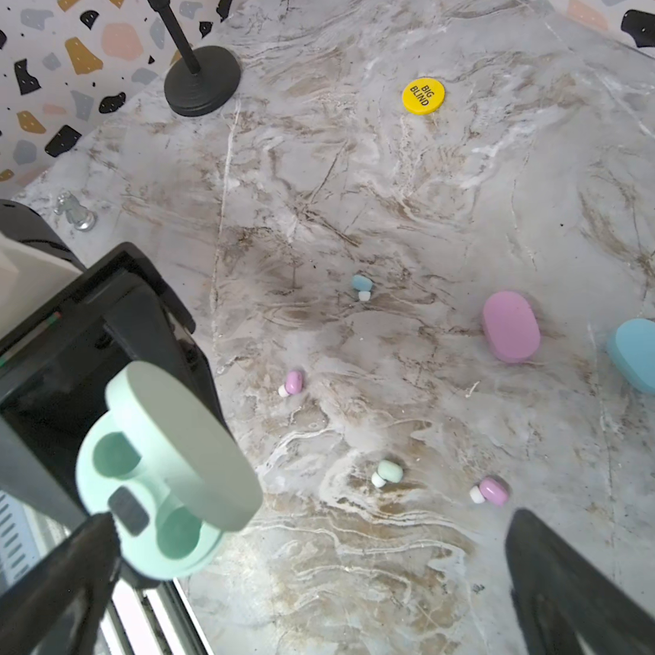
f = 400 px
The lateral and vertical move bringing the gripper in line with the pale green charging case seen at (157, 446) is 0.042 meters left and 0.006 meters up.
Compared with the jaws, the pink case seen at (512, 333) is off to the right.
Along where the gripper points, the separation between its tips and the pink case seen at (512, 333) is 0.238 meters.
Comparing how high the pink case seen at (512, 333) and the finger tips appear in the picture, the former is higher.
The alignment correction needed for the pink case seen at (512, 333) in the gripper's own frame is 0.178 meters right and 0.089 meters down.
